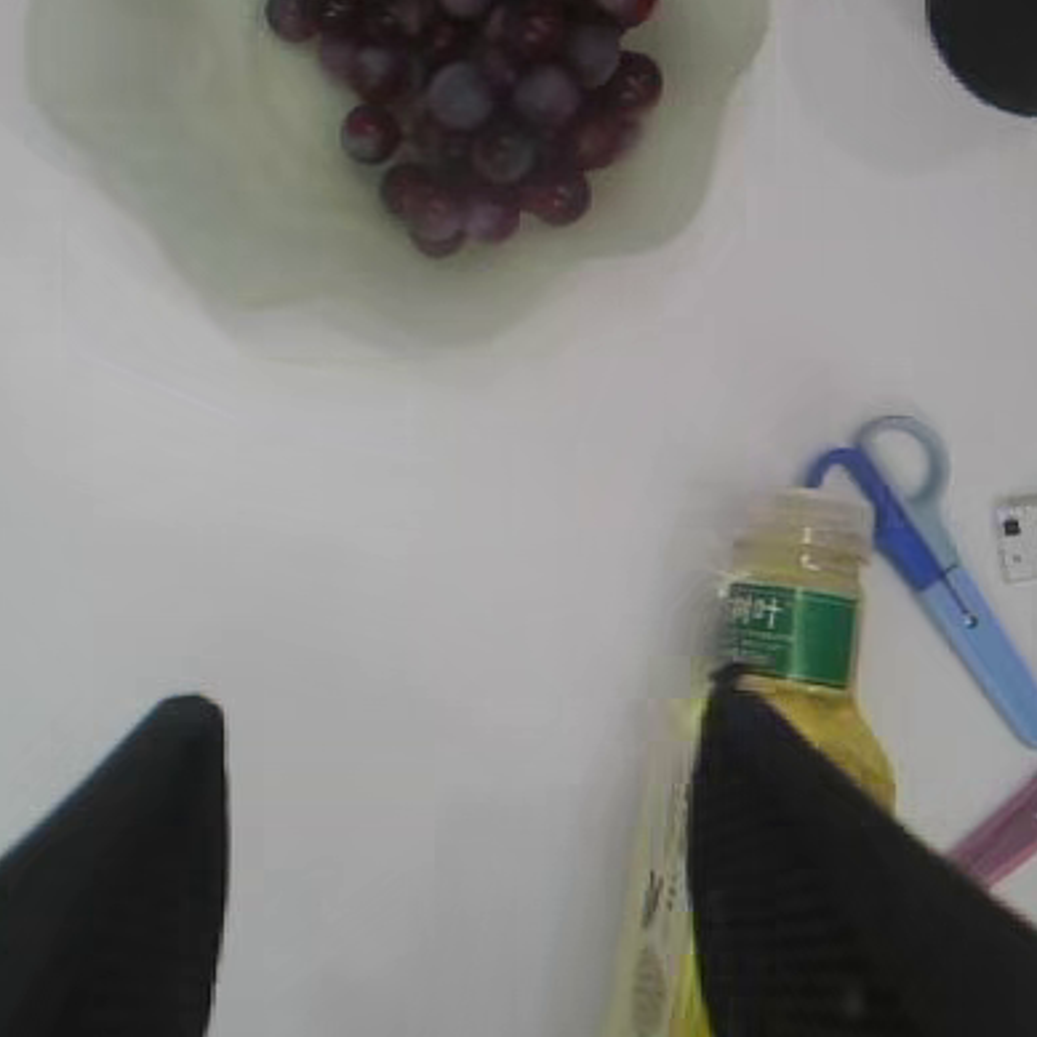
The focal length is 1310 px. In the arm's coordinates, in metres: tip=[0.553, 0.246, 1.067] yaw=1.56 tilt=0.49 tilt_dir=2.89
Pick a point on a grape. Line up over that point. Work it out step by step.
Grape: at (462, 99)
Spot straight below the gripper: (328, 637)
Gap right in the picture ≈ 0.032 m
Gap up in the picture ≈ 0.154 m
Picture right, in the arm's axes = (cos(yaw), sin(yaw)) = (cos(1.56), sin(1.56)) = (0.011, 1.000)
Picture up, in the arm's axes = (-sin(yaw), cos(yaw)) = (-1.000, 0.011)
Move = gap right × picture right + gap up × picture up = 0.032 × (0.011, 1.000) + 0.154 × (-1.000, 0.011) = (-0.154, 0.034) m
Target = tip + move = (0.553, 0.246) + (-0.154, 0.034) = (0.399, 0.280) m
Length of the move = √((-0.154)² + 0.034²) = 0.158 m
Lined up to begin with (within 0.02 m)? 0.158 ≥ 0.02, so no
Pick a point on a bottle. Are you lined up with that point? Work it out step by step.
Bottle: at (793, 585)
Spot straight below the gripper: (328, 637)
Gap right in the picture ≈ 0.137 m
Gap up in the picture ≈ 0.017 m
Picture right, in the arm's axes = (cos(yaw), sin(yaw)) = (cos(1.56), sin(1.56)) = (0.011, 1.000)
Picture up, in the arm's axes = (-sin(yaw), cos(yaw)) = (-1.000, 0.011)
Move = gap right × picture right + gap up × picture up = 0.137 × (0.011, 1.000) + 0.017 × (-1.000, 0.011) = (-0.015, 0.137) m
Target = tip + move = (0.553, 0.246) + (-0.015, 0.137) = (0.538, 0.383) m
Length of the move = √((-0.015)² + 0.137²) = 0.138 m
Lined up (within 0.02 m)? 0.138 ≥ 0.02, so no
